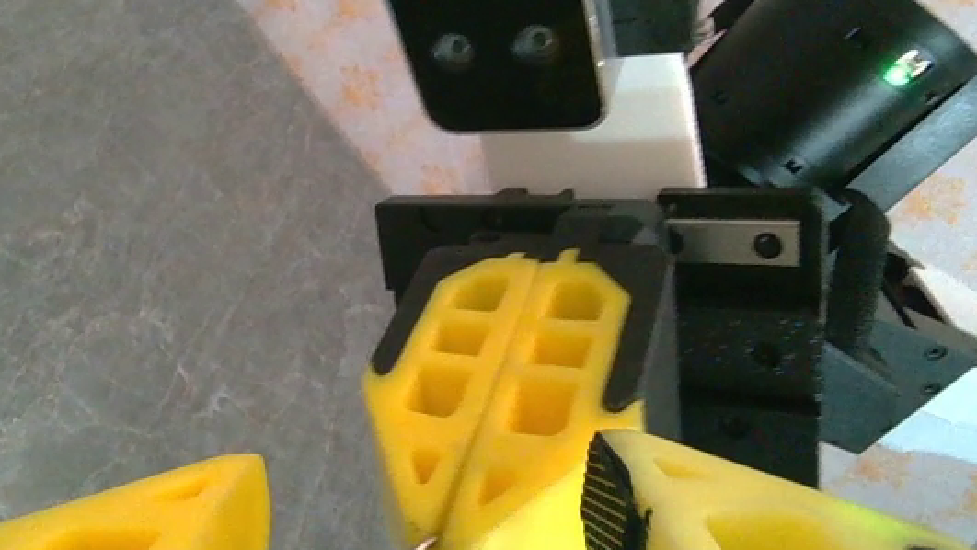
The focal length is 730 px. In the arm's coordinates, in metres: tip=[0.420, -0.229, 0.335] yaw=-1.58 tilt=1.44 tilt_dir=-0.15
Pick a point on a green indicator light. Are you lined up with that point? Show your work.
Green indicator light: pixel (895, 68)
Going straight down, the gripper lands: below the picture
Offset right in the picture ≈ 0.092 m
Offset up in the picture ≈ 0.120 m
Picture right, in the arm's axes = (cos(yaw), sin(yaw)) = (cos(-1.58), sin(-1.58)) = (-0.009, -1.000)
Picture up, in the arm's axes = (-sin(yaw), cos(yaw)) = (1.000, -0.009)
Move = offset right × picture right + offset up × picture up = 0.092 × (-0.009, -1.000) + 0.120 × (1.000, -0.009) = (0.119, -0.093) m
Goal = tip + move = (0.420, -0.229) + (0.119, -0.093) = (0.539, -0.322) m
Distance to move = √(0.119² + (-0.093)²) = 0.151 m
Lined up (within 0.02 m)? 0.151 ≥ 0.02, so no
